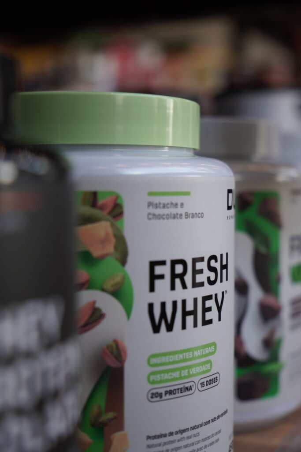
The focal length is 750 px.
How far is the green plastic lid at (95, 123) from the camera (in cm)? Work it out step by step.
Endpoints: (13, 115), (200, 122)
Actual size: about 7.7 cm
Size in the image = sqrt((200 - 13)^2 + (122 - 115)^2) = 187 px
Depth = focal length * actual size / size in the image = 750 * 7.7 / 187 = 30.9 cm
